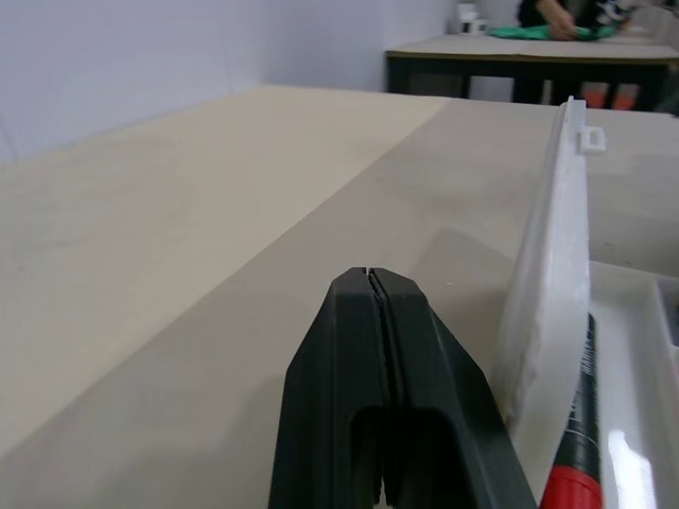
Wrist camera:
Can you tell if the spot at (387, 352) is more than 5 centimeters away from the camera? yes
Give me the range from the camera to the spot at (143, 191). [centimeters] around 36.3 centimeters
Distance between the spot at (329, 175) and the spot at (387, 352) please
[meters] around 0.328 meters
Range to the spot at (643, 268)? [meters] around 0.241 meters
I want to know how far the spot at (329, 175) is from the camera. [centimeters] around 38.0 centimeters
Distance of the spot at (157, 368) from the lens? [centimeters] around 18.9 centimeters
